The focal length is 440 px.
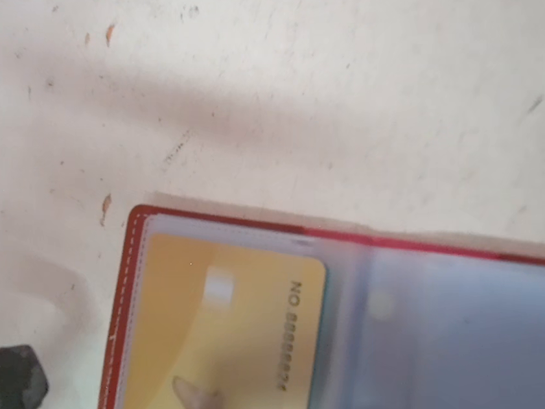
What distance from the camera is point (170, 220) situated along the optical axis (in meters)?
0.14

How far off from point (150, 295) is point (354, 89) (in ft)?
0.27

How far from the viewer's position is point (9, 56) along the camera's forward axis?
188 mm

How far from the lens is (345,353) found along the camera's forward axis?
104 mm

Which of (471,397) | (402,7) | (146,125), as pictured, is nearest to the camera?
(471,397)

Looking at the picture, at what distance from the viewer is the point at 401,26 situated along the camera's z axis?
0.375 ft

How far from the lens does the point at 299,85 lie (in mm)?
123

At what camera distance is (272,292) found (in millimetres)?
114

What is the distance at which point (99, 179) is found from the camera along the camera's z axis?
0.498 ft

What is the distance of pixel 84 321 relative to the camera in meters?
0.14

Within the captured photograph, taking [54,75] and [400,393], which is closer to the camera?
[400,393]

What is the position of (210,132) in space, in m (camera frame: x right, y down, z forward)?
(-0.020, -0.020, 0.134)

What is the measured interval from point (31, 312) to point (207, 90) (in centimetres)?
10.4

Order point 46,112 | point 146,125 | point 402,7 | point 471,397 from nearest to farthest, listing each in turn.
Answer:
1. point 471,397
2. point 402,7
3. point 146,125
4. point 46,112

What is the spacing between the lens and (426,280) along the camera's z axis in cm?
10.0

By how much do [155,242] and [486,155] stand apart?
0.303 ft

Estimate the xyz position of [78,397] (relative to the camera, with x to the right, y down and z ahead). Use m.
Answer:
(-0.068, 0.062, 0.141)

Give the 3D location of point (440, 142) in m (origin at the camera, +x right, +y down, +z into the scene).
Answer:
(0.038, -0.013, 0.106)

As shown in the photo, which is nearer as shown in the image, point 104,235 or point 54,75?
point 104,235

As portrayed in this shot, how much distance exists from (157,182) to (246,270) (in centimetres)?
4.5

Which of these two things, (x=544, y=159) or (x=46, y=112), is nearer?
(x=544, y=159)
